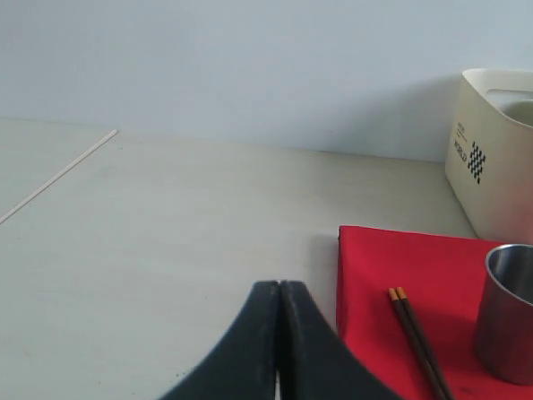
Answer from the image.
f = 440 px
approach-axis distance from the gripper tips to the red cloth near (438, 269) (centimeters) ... 28.4
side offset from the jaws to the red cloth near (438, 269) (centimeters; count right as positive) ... 15.6
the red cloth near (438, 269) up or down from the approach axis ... down
